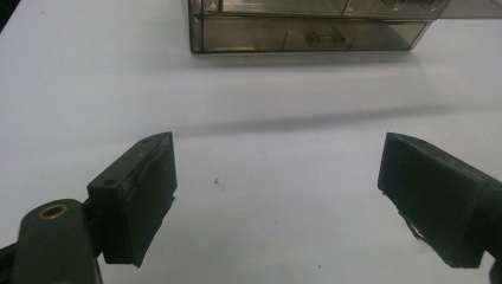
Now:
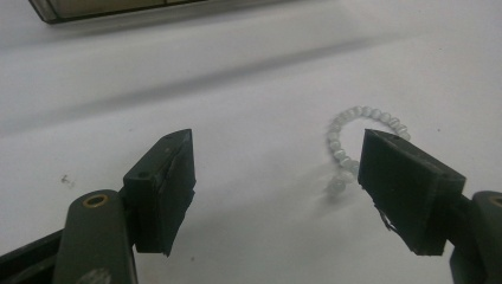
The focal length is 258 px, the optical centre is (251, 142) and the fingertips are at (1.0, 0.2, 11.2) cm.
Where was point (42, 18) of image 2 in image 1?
[191, 48]
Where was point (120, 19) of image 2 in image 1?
[245, 57]
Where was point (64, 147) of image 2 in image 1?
[214, 155]
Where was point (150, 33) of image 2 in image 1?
[270, 73]
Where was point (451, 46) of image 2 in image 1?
out of view
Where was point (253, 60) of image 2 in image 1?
[354, 110]
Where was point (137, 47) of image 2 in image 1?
[261, 83]
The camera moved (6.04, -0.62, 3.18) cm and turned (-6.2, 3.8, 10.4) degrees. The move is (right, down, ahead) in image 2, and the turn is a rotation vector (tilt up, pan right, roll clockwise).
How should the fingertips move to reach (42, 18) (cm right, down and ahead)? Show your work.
Match in image 1: (191, 48)
Lens distortion: small
With the camera's turn undone = (191, 48) rotated by (6.2, -3.8, -10.4) degrees = (150, 28)
Shift in x = 150 - 42 = 108 px
Pixels from centre = 150 - 251 = -101 px
Depth = (focal length * move right - pixels from centre * move ahead) / shift = (258 * 6.04 - (-101) * 3.18) / 108 = (1558.32 - (-321.18)) / 108 = 1879.5 / 108 = 17.4 cm
Right of the camera ≈ -14.3 cm
Down from the camera ≈ -8.5 cm
From the fingertips = (right, down, depth) - fingertips = (-14.3, -8.5, 17.4) - (1.0, 0.2, 11.2) = (-15.3, -8.7, 6.2) cm
Is that point where the fingertips would close? no
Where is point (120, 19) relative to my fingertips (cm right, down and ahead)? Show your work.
Match in image 1: (245, 57)
Lens distortion: small
With the camera's turn undone = (245, 57) rotated by (6.2, -3.8, -10.4) degrees = (209, 29)
Shift in x = 209 - 120 = 89 px
Pixels from centre = 209 - 251 = -42 px
Depth = (focal length * move right - pixels from centre * move ahead) / shift = (258 * 6.04 - (-42) * 3.18) / 89 = (1558.32 - (-133.56)) / 89 = 1691.88 / 89 = 19.0 cm
Right of the camera ≈ -9.8 cm
Down from the camera ≈ -9.1 cm
From the fingertips = (right, down, depth) - fingertips = (-9.8, -9.1, 19.0) - (1.0, 0.2, 11.2) = (-10.8, -9.3, 7.8) cm
Is that point where the fingertips would close? no
